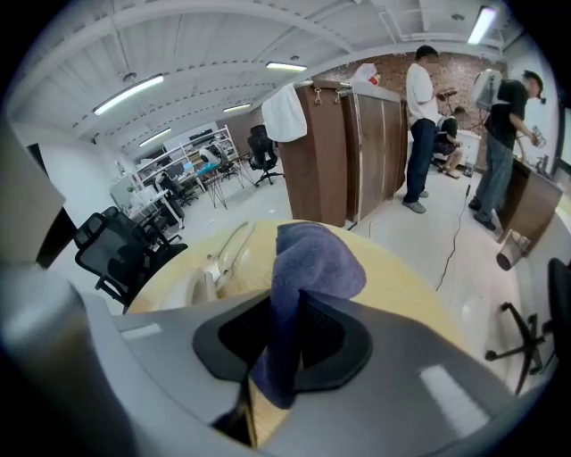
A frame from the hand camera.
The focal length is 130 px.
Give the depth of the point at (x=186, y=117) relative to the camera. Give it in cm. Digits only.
318.6
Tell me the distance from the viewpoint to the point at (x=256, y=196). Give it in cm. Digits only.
234.7
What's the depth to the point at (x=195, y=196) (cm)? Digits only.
352.7
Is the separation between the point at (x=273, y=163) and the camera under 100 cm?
Nope
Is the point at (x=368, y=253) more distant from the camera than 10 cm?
Yep
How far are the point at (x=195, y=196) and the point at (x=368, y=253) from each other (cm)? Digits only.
448.1
